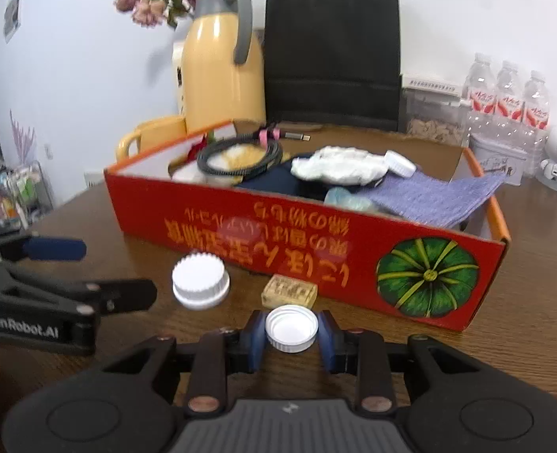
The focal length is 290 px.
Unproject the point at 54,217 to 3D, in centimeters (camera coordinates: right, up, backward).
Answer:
(-33.7, 2.1, -34.9)

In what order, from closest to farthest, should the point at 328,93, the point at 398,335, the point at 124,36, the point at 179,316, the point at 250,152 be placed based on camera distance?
the point at 398,335 < the point at 179,316 < the point at 250,152 < the point at 328,93 < the point at 124,36

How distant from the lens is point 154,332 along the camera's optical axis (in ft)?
0.561

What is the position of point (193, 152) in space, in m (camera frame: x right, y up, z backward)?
(-0.104, 0.091, -0.344)

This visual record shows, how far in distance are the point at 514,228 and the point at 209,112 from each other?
45.5 cm

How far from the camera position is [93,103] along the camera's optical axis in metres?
0.900

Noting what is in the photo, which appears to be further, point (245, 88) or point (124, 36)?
point (124, 36)

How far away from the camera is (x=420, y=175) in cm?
23.6

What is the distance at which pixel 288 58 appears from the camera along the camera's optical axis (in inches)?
19.33

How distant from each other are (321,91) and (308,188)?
1.141 ft

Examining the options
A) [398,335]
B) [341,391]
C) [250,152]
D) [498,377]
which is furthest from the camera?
[250,152]

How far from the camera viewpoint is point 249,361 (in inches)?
3.57

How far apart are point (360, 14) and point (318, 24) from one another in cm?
8.0

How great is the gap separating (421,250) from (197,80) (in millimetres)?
419

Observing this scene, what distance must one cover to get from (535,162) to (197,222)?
0.617m

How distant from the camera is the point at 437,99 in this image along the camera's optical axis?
1.263 feet

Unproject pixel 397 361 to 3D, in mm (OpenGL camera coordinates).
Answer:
(38, -43, -83)

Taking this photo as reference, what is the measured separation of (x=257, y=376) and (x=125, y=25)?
1.037 m

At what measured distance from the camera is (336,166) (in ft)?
0.700

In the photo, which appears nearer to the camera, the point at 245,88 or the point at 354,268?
the point at 354,268

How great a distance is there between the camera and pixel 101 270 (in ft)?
0.764

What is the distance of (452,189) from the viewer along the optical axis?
0.645 ft

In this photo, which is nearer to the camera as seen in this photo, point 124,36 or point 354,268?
point 354,268
